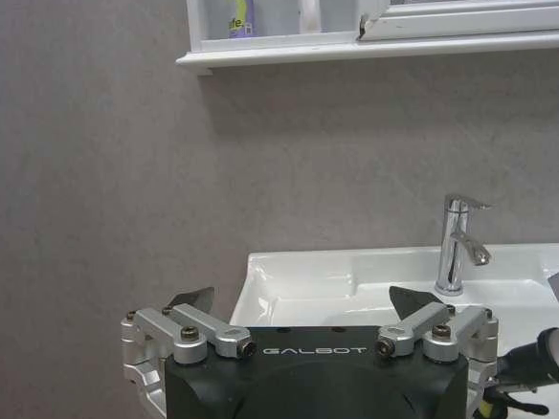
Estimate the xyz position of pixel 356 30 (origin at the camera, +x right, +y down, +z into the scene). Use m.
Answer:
(0.123, -0.286, 0.593)

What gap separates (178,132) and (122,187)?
0.167 m

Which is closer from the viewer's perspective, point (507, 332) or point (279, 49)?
point (279, 49)

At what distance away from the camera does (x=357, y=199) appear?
2.465ft

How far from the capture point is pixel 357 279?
0.754 meters

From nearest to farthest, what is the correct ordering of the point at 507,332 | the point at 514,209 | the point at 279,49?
1. the point at 279,49
2. the point at 507,332
3. the point at 514,209

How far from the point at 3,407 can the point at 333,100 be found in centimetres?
106.6

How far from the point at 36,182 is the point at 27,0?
34.7 centimetres

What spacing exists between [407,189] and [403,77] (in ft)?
0.704

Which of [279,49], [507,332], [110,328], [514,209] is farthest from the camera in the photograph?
[110,328]

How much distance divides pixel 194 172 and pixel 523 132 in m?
0.640

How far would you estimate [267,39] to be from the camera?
23.94 inches

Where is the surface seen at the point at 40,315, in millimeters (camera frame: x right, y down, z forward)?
(-545, 242, 858)

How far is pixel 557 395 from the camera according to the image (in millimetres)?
592

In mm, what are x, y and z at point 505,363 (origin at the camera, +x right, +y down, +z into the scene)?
(288, 196, 471)

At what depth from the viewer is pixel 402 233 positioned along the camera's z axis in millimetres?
763

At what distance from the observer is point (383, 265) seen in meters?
0.753

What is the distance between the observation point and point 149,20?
0.698m

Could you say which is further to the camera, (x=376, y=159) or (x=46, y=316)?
(x=46, y=316)

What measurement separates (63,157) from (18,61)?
0.197 m

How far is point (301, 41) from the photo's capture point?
602 mm

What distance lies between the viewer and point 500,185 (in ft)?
2.393
